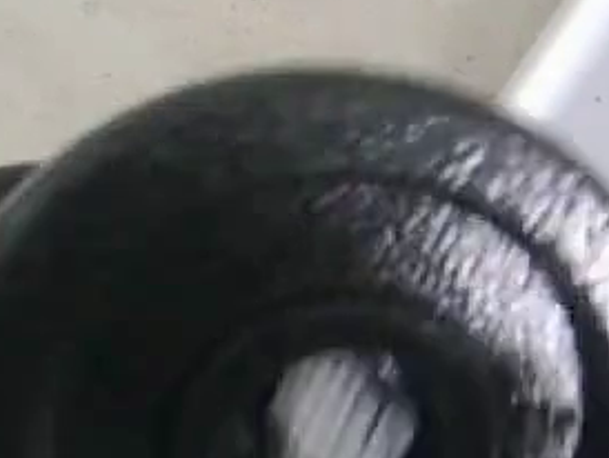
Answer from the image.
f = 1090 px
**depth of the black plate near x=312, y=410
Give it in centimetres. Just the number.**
9.9

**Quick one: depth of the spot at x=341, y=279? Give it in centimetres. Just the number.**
9.6

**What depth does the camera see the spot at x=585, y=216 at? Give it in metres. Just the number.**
0.098

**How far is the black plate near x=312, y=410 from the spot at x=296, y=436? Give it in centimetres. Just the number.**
0.3

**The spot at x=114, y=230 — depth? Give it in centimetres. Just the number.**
9.5

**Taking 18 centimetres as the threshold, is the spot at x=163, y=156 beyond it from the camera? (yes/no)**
no

